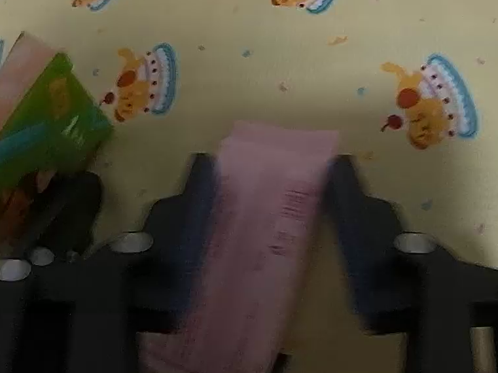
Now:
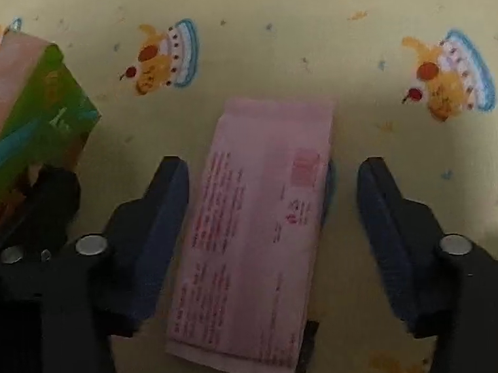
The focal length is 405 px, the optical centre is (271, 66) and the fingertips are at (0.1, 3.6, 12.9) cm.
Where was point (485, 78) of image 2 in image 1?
[468, 104]
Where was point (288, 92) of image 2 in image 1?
[269, 120]
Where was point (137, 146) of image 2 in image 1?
[116, 171]
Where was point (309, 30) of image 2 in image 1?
[288, 56]
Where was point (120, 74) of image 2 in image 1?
[99, 99]
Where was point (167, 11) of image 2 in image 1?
[145, 35]
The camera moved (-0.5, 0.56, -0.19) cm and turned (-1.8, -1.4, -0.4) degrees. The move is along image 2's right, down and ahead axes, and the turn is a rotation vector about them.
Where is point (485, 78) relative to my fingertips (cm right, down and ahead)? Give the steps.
Match in image 1: (468, 104)
Lens distortion: too large to triangulate
Depth by eye ≈ 13.7 cm
Right of the camera ≈ 8.1 cm
Down from the camera ≈ 0.5 cm
Offset = (right, down, depth) - fingertips = (8.1, 0.5, 13.7) - (0.1, 3.6, 12.9) = (8.0, -3.1, 0.8) cm
If I closed now, would that point be between the fingertips? no
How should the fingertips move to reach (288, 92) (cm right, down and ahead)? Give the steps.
Match in image 1: (269, 120)
Lens distortion: small
Without the rotation = (269, 120) rotated by (1.8, 1.4, 0.4) degrees = (279, 107)
Shift in y = 107 - 92 = 15 px
Pixels from centre = 107 - 66 = 41 px
Depth = (focal length · move down - pixels from centre · move ahead) / shift = (405 · 0.56 - 41 · (-0.19)) / 15 = (226.8 - (-7.79)) / 15 = 234.59 / 15 = 15.6 cm
Right of the camera = (x - centre x) · depth / focal length = (288 - 271) · 15.6 / 405 = 0.7 cm
Down from the camera = (y - centre y) · depth / focal length = (92 - 66) · 15.6 / 405 = 1.0 cm
Offset = (right, down, depth) - fingertips = (0.7, 1.0, 15.6) - (0.1, 3.6, 12.9) = (0.6, -2.6, 2.7) cm
If I closed now, would that point be between the fingertips? no
